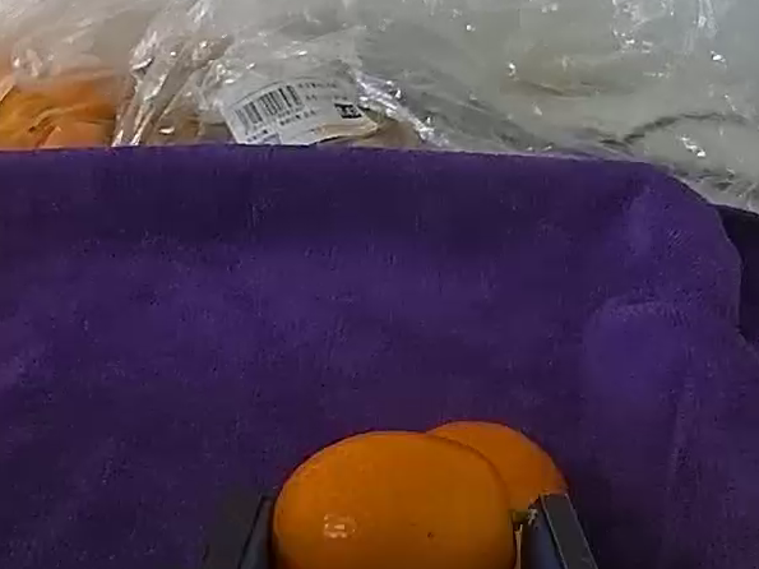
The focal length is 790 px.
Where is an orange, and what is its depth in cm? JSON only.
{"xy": [388, 527], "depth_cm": 10.3}
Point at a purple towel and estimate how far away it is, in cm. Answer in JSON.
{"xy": [55, 354], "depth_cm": 22.3}
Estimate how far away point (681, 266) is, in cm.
19.3
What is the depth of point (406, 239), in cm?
24.1
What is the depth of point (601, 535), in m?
0.167
